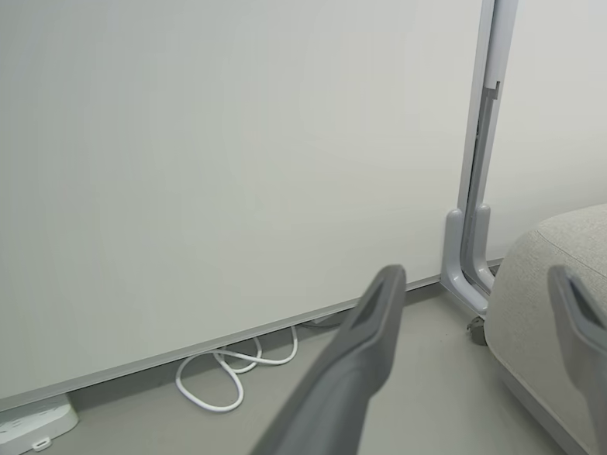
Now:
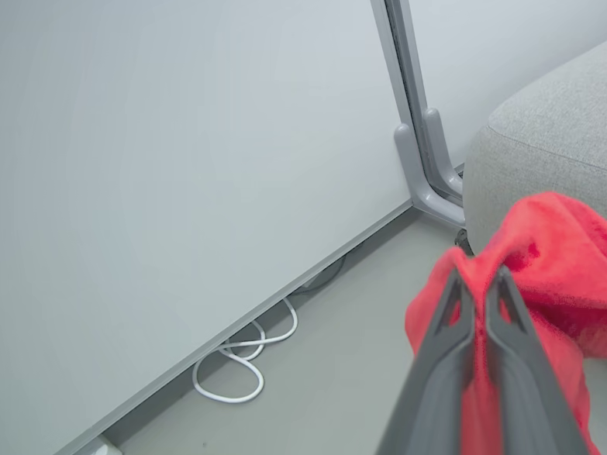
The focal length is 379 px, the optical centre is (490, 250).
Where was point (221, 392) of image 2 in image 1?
[199, 395]
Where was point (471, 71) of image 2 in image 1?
[529, 185]
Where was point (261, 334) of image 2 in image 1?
[258, 352]
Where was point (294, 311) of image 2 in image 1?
[296, 341]
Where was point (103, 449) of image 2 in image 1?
[65, 408]
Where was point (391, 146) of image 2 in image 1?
[440, 224]
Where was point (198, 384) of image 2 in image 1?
[179, 379]
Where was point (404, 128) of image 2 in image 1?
[458, 212]
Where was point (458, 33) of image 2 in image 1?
[528, 153]
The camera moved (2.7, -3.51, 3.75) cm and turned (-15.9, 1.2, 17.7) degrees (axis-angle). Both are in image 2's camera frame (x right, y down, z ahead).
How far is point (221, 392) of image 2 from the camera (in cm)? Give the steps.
In image 1: (199, 395)
Lens distortion: too large to triangulate
Estimated depth: about 62.2 cm
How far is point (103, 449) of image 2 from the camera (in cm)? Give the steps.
In image 1: (65, 408)
Lens distortion: too large to triangulate
Estimated depth: about 53.7 cm
